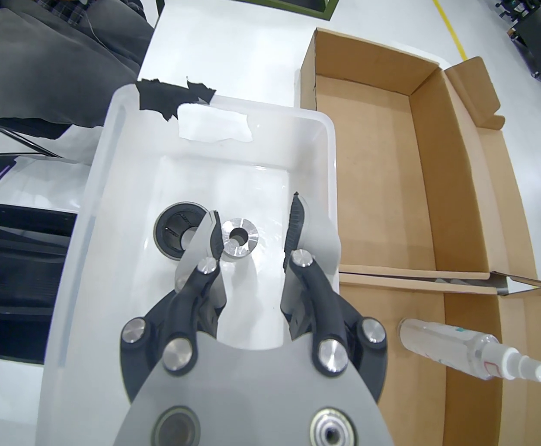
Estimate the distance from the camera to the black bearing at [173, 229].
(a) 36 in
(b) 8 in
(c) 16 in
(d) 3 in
b
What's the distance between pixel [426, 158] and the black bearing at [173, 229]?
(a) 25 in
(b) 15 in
b
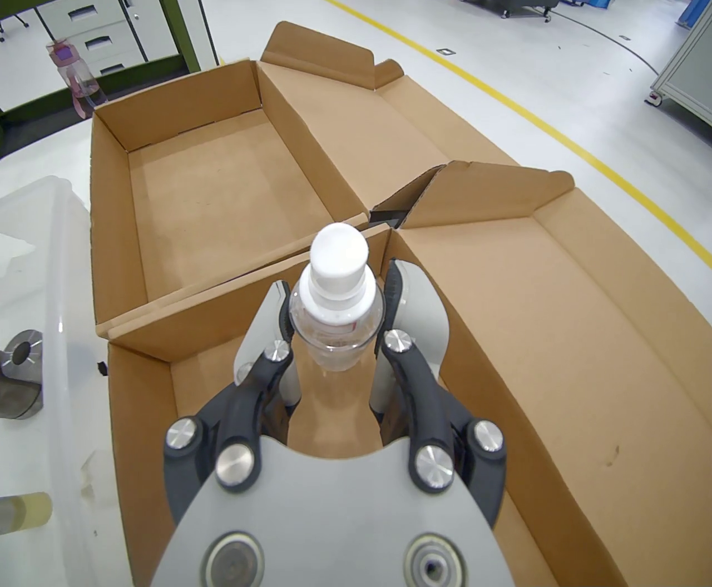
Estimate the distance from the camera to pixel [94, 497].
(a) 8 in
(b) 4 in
b
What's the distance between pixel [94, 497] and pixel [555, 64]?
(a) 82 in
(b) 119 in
b
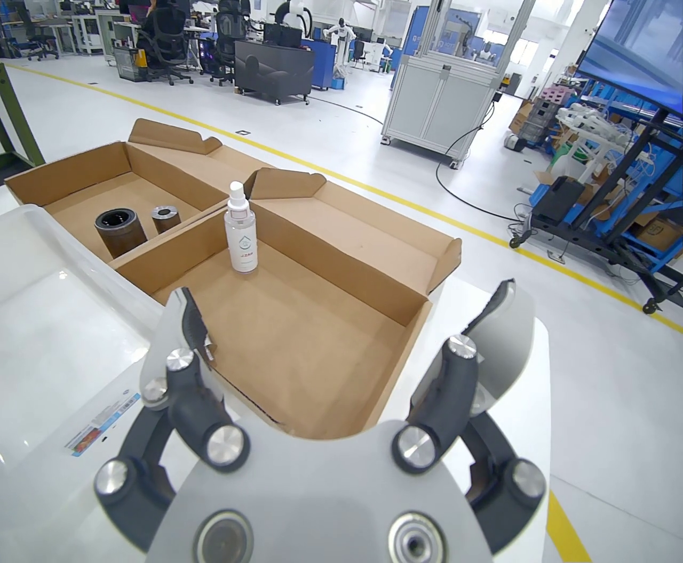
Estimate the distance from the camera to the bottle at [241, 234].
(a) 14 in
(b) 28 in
a
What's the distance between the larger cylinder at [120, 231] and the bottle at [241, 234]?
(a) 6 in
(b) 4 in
a
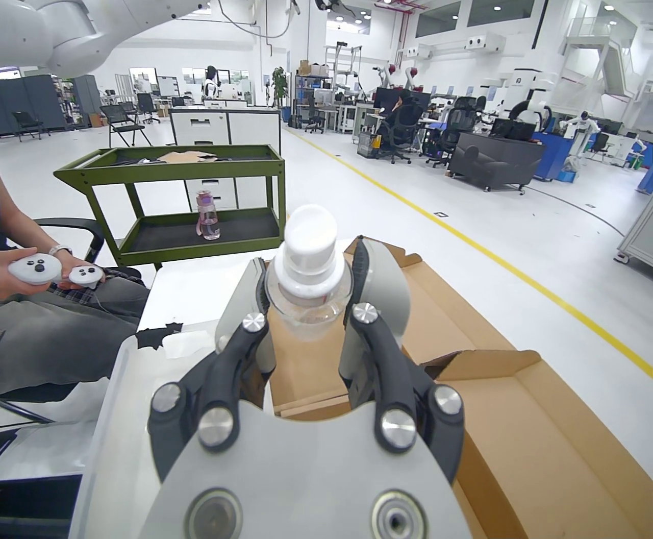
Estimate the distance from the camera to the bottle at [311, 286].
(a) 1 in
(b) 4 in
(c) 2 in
b
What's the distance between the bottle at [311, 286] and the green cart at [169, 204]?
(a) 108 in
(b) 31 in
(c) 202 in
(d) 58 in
a
